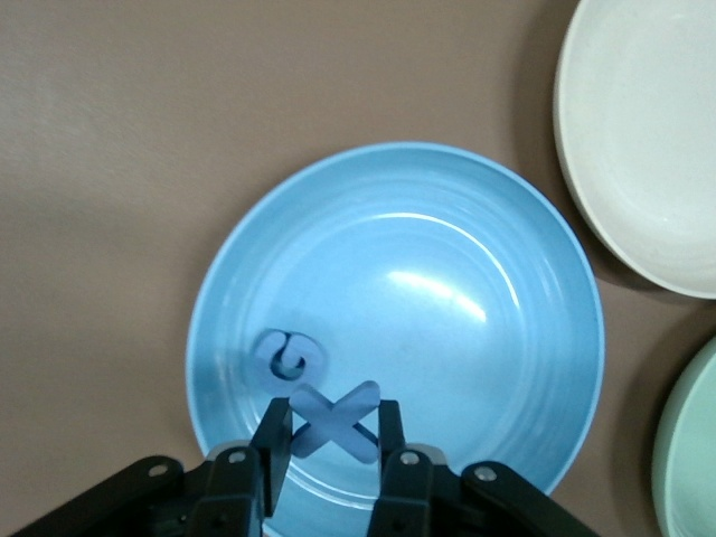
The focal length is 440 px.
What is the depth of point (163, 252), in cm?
19.8
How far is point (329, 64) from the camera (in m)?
0.208
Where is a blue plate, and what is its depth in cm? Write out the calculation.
Pixel: (439, 282)
Edges: (202, 284), (604, 331)
Apparent span = sqrt((604 - 202)^2 + (331 - 284)^2) = 405 px
Real span: about 19.3 cm
Depth = focal length * real span / apparent span = 440 * 19.3 / 405 = 21.0 cm
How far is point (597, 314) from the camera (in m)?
0.216
